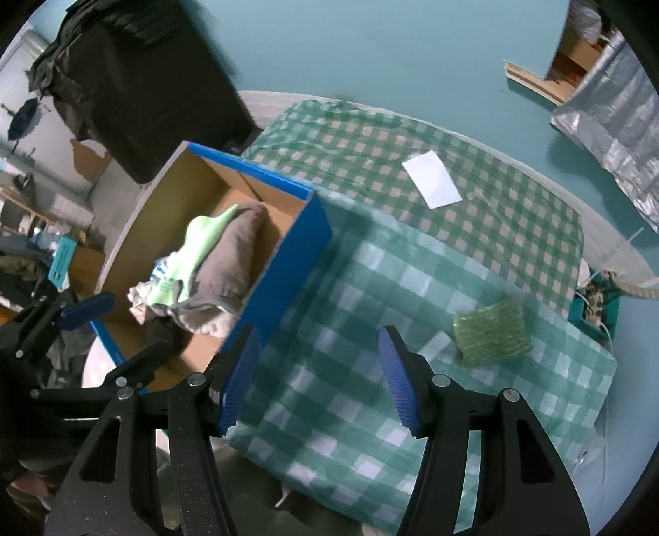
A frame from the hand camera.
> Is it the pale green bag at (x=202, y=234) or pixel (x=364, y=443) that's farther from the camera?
the pale green bag at (x=202, y=234)
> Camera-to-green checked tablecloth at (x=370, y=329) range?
about 29.3 centimeters
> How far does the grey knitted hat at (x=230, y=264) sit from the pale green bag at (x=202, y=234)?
about 9.5 centimeters
